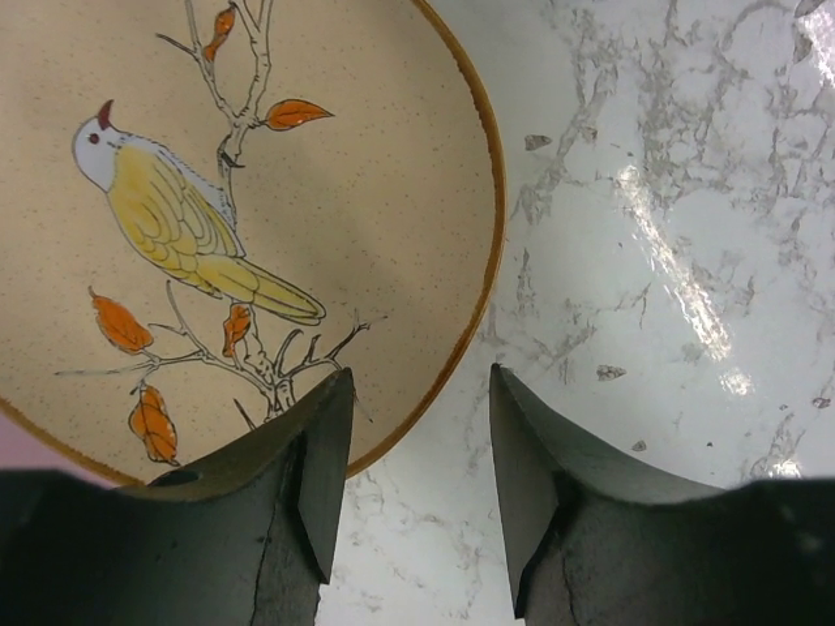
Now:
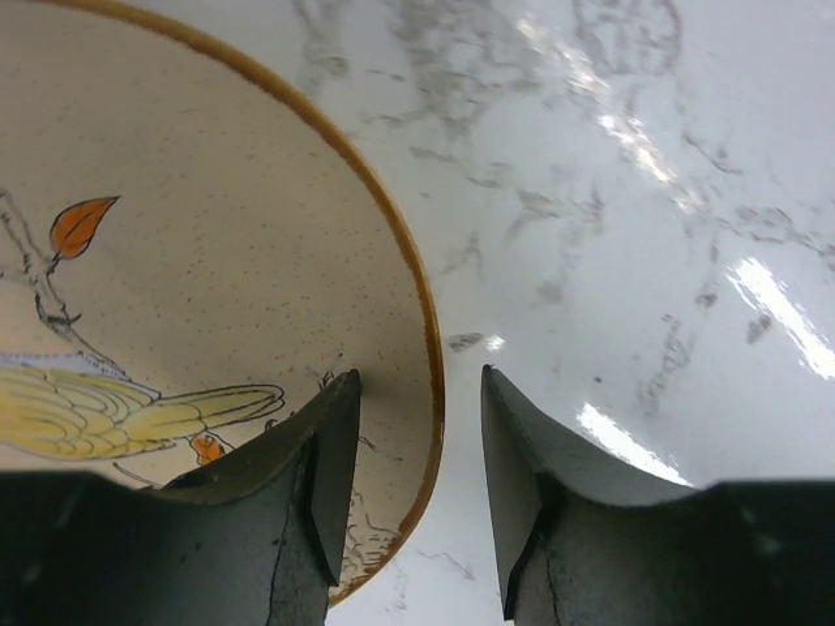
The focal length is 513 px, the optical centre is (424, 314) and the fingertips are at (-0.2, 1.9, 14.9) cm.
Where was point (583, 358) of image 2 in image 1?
[702, 421]
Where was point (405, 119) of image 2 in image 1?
[625, 184]
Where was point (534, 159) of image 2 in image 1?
[710, 242]
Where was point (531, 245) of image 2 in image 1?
[689, 309]
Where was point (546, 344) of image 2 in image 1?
[675, 397]
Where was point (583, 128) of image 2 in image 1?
[755, 230]
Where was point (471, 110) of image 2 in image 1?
[675, 192]
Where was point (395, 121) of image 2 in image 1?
[617, 184]
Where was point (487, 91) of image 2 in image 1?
[690, 182]
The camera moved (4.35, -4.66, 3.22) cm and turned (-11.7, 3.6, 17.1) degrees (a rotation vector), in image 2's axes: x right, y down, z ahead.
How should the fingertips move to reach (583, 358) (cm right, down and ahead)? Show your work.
In image 1: (702, 421)
Lens distortion: small
Corrected for the turn = (702, 421) rotated by (11.7, -3.6, -17.1) degrees = (664, 236)
Disparity in y = 236 - 358 = -122 px
Pixels from centre = 236 - 314 = -78 px
Depth = (focal length · move down - pixels from centre · move ahead) / disparity = (513 · (-4.66) - (-78) · 3.22) / (-122) = (-2390.58 - (-251.16)) / (-122) = -2139.42 / (-122) = 17.5 cm
Right of the camera = (x - centre x) · depth / focal length = (583 - 424) · 17.5 / 513 = 5.4 cm
Down from the camera = (y - centre y) · depth / focal length = (358 - 314) · 17.5 / 513 = 1.5 cm
Offset = (right, down, depth) - fingertips = (5.4, 1.5, 17.5) - (-0.2, 1.9, 14.9) = (5.6, -0.4, 2.6) cm
Between the fingers? no
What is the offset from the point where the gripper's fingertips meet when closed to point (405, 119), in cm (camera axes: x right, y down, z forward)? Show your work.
In image 1: (625, 184)
Lens distortion: small
Corrected for the turn = (625, 184) rotated by (11.7, -3.6, -17.1) degrees = (539, 16)
Disparity in x = 539 - 405 = 134 px
Pixels from centre = 539 - 424 = 115 px
Depth = (focal length · move right - pixels from centre · move ahead) / disparity = (513 · 4.35 - 115 · 3.22) / 134 = (2231.55 - 370.3) / 134 = 1861.25 / 134 = 13.9 cm
Right of the camera = (x - centre x) · depth / focal length = (405 - 424) · 13.9 / 513 = -0.5 cm
Down from the camera = (y - centre y) · depth / focal length = (119 - 314) · 13.9 / 513 = -5.3 cm
Offset = (right, down, depth) - fingertips = (-0.5, -5.3, 13.9) - (-0.2, 1.9, 14.9) = (-0.3, -7.2, -1.0) cm
Between the fingers? no
